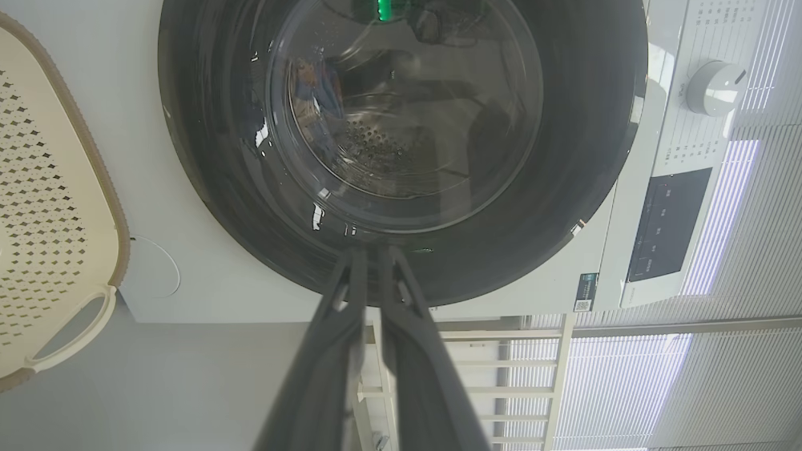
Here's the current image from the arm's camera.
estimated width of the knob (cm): 5.3
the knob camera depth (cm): 37.6
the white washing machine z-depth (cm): 40.7
